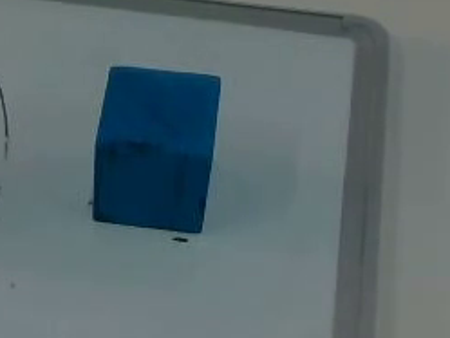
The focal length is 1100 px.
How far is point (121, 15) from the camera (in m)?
0.581
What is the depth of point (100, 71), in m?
0.553
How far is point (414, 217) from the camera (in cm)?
49.4
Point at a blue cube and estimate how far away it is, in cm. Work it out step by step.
Location: (159, 114)
Edge pixels: (146, 226), (163, 71)
Size in pixels = √((163 - 146)² + (226 - 71)²) = 156 px
Actual size ≈ 6.7 cm
Depth = focal length × actual size / size in pixels = 1100 × 6.7 / 156 = 47.2 cm
